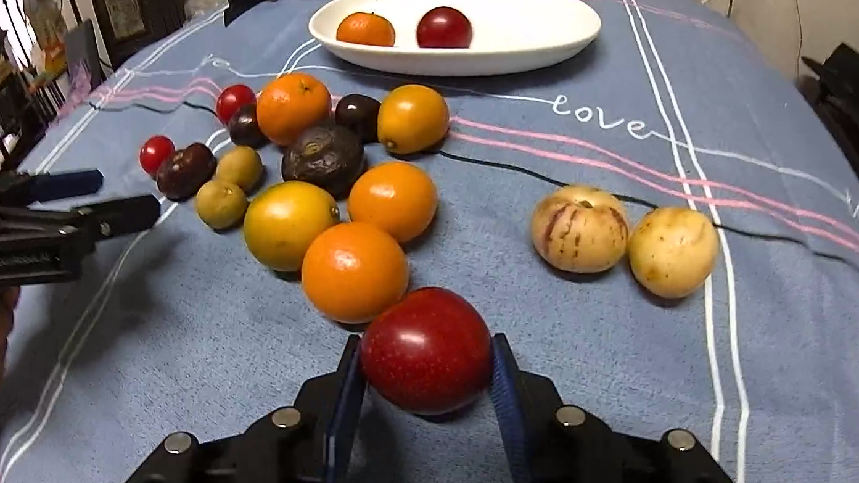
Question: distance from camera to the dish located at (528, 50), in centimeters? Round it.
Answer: Approximately 21cm.

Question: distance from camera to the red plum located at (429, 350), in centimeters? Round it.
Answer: Approximately 10cm.

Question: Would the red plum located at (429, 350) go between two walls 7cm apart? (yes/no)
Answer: yes

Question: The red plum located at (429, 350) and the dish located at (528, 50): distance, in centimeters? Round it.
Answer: They're about 20cm apart.

